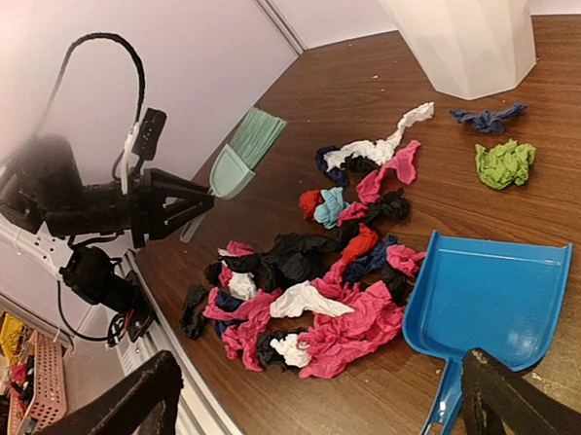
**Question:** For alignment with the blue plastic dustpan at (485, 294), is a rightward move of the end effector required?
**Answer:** Yes

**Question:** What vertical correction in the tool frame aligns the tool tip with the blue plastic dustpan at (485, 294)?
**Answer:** 7.7 cm down

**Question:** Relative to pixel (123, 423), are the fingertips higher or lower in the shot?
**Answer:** Higher

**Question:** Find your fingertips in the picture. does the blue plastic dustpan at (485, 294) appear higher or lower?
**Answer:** Higher

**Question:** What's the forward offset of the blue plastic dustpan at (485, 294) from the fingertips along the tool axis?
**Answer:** 12.2 cm

